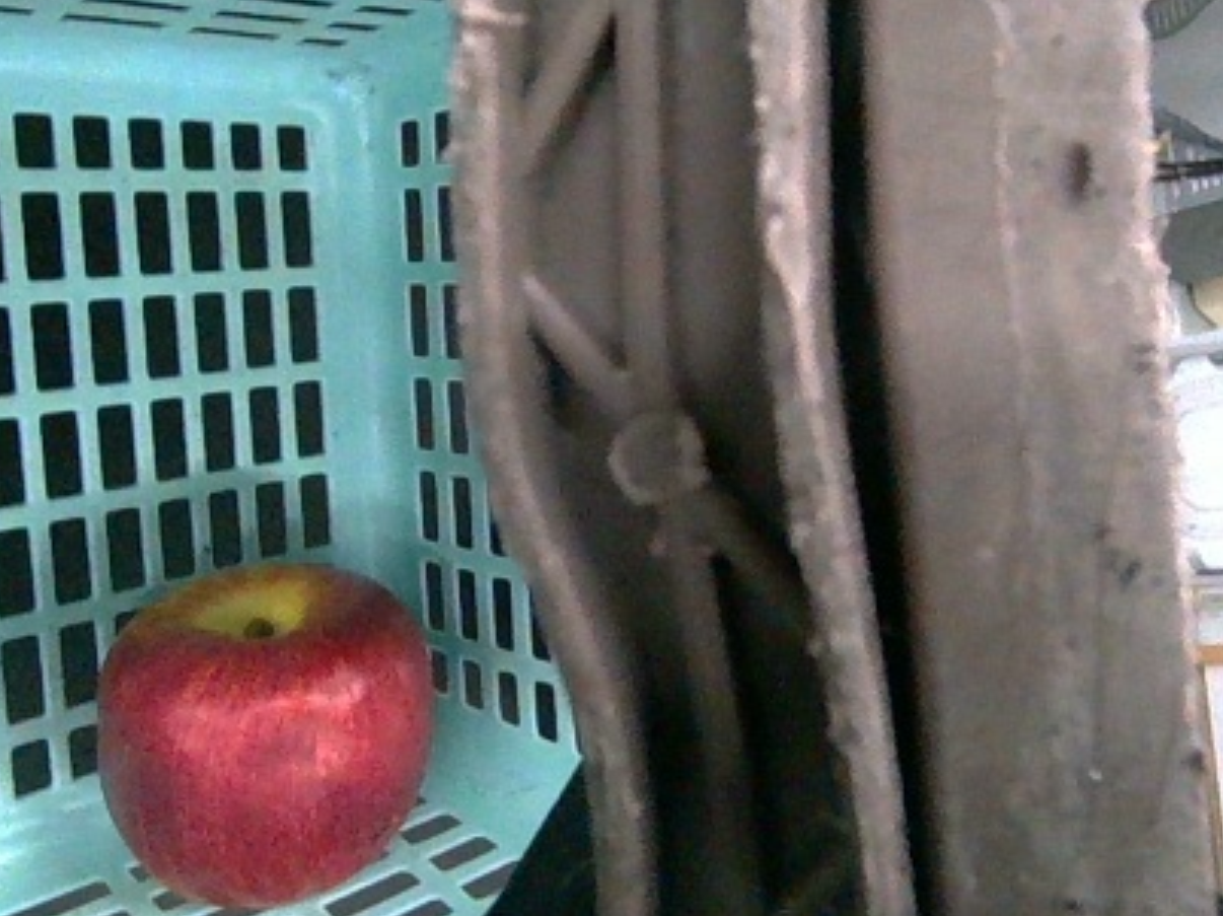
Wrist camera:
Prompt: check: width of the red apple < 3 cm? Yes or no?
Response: no

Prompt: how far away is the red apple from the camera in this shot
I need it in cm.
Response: 26.8 cm

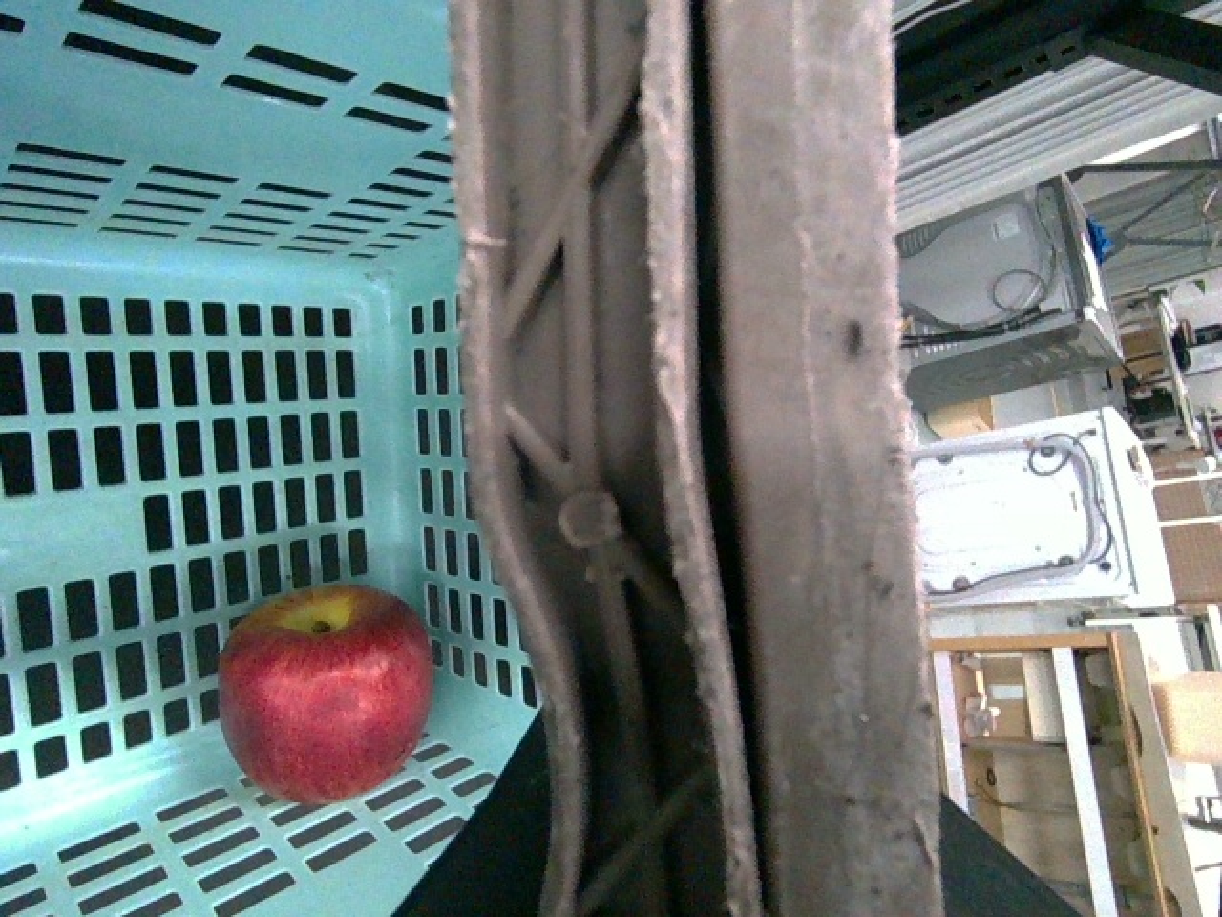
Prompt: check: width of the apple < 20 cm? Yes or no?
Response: yes

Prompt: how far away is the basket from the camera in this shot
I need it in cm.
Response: 29.4 cm

